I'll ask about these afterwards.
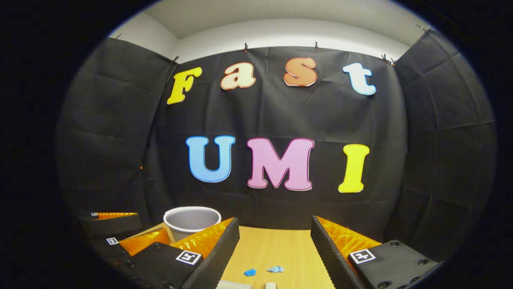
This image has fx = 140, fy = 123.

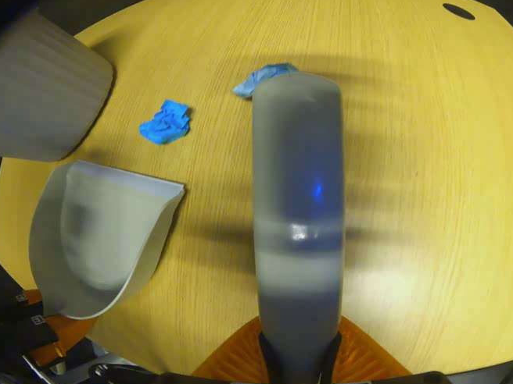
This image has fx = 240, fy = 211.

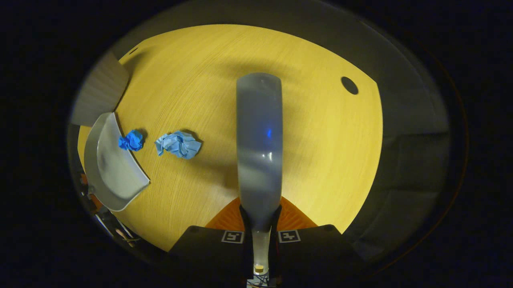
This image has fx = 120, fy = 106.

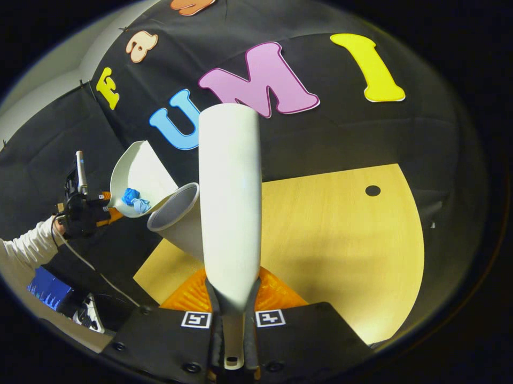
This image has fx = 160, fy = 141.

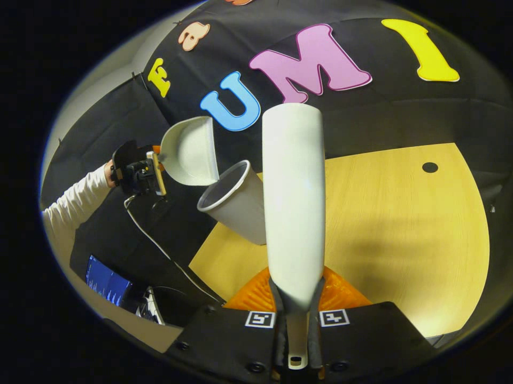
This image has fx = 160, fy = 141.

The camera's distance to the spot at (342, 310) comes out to 49 millimetres.
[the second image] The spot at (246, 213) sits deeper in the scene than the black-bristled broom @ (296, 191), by 105 millimetres.
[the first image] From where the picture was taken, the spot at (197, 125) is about 642 millimetres away.
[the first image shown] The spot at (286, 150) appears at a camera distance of 549 millimetres.
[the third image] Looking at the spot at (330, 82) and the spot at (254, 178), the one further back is the spot at (330, 82).
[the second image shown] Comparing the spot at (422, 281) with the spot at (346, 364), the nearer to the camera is the spot at (346, 364).
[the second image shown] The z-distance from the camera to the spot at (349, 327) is 96 millimetres.
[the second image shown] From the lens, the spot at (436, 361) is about 123 millimetres away.
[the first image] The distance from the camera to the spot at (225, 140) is 611 millimetres.
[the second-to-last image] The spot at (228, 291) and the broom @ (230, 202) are 70 millimetres apart.
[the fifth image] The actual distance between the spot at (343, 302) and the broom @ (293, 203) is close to 76 millimetres.
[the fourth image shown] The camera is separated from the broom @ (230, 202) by 88 millimetres.
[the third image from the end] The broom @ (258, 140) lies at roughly 88 millimetres from the camera.
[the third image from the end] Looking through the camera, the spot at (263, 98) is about 82 millimetres away.
